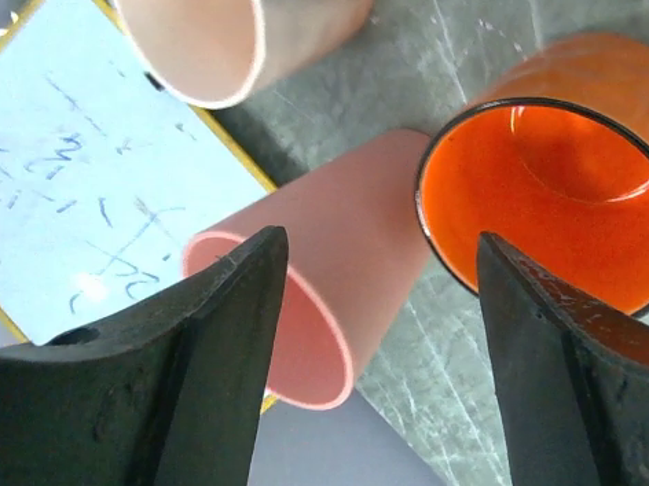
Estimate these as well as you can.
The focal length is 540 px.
Q: If this photo were mirrored horizontally, which would appear on the left, the pale pink cup at pixel (356, 243) or the orange mug at pixel (574, 161)?
A: The orange mug.
Q: From the camera's viewpoint, on which side of the pale pink cup at pixel (356, 243) is the orange mug at pixel (574, 161) not located: left or right?
A: Left.
